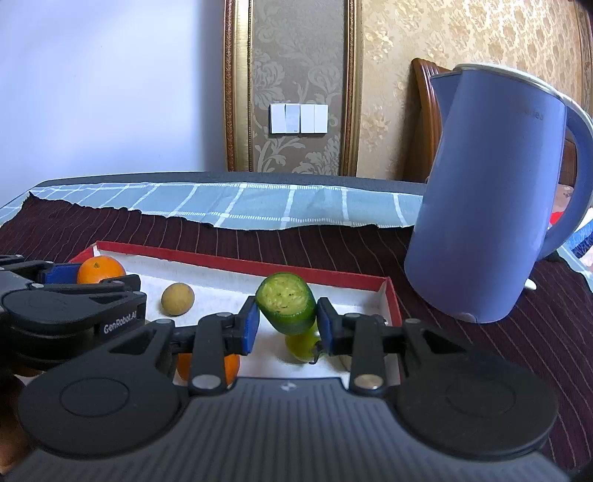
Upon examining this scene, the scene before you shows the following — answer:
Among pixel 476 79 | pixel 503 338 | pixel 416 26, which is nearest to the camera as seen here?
pixel 476 79

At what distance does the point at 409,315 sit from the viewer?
23.2 centimetres

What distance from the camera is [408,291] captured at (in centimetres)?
26.2

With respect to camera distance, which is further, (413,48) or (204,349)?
(413,48)

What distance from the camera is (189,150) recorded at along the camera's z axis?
83.1 centimetres

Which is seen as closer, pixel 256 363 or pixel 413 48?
pixel 256 363

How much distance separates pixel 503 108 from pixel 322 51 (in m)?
0.695

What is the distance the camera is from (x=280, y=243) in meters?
0.332

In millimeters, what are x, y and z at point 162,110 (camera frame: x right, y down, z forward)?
(-403, -398, 749)

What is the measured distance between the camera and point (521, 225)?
0.562 feet

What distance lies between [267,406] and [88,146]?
1.035 m

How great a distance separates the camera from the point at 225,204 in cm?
43.6

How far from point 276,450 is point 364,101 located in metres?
0.952

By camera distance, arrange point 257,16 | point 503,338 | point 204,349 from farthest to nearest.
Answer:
point 257,16, point 503,338, point 204,349

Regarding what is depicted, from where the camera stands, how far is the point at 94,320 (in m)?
0.085

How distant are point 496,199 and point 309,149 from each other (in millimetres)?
692

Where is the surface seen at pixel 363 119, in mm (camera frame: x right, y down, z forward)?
(252, -388, 849)

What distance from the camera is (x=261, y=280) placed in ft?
0.805

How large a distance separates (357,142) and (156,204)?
64.7 cm

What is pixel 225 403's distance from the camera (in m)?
0.049

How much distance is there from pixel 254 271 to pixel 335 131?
687 millimetres

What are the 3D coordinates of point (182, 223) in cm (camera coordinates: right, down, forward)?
(-14.8, -1.6, 36.5)

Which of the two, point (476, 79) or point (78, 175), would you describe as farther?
point (78, 175)
